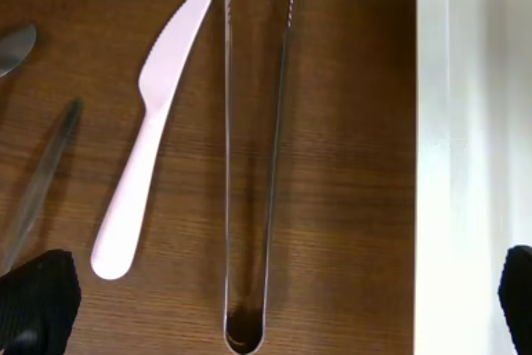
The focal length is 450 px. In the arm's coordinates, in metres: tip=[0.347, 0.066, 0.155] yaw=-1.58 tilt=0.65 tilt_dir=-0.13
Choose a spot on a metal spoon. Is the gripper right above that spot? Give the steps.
Metal spoon: at (7, 55)
Spot straight below the gripper: (263, 227)
Error right in the image ~ -0.148 m
Error up in the image ~ 0.095 m
Image right, in the arm's axes = (cos(yaw), sin(yaw)) = (cos(-1.58), sin(-1.58)) = (-0.009, -1.000)
Image up, in the arm's axes = (-sin(yaw), cos(yaw)) = (1.000, -0.009)
Move = error right * image right + error up * image up = -0.148 * (-0.009, -1.000) + 0.095 * (1.000, -0.009) = (0.096, 0.147) m
Target = tip + move = (0.347, 0.066) + (0.096, 0.147) = (0.443, 0.213) m
Distance to move = sqrt(0.096**2 + 0.147**2) = 0.176 m
Lined up (within 0.02 m)? 0.176 >= 0.02, so no
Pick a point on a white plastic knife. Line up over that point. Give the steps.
White plastic knife: at (167, 58)
Spot straight below the gripper: (263, 227)
Error right in the image ~ -0.058 m
Error up in the image ~ 0.096 m
Image right, in the arm's axes = (cos(yaw), sin(yaw)) = (cos(-1.58), sin(-1.58)) = (-0.009, -1.000)
Image up, in the arm's axes = (-sin(yaw), cos(yaw)) = (1.000, -0.009)
Move = error right * image right + error up * image up = -0.058 * (-0.009, -1.000) + 0.096 * (1.000, -0.009) = (0.097, 0.057) m
Target = tip + move = (0.347, 0.066) + (0.097, 0.057) = (0.444, 0.123) m
Distance to move = sqrt(0.097**2 + 0.057**2) = 0.113 m
Lined up already (within 0.02 m)? 0.113 >= 0.02, so no
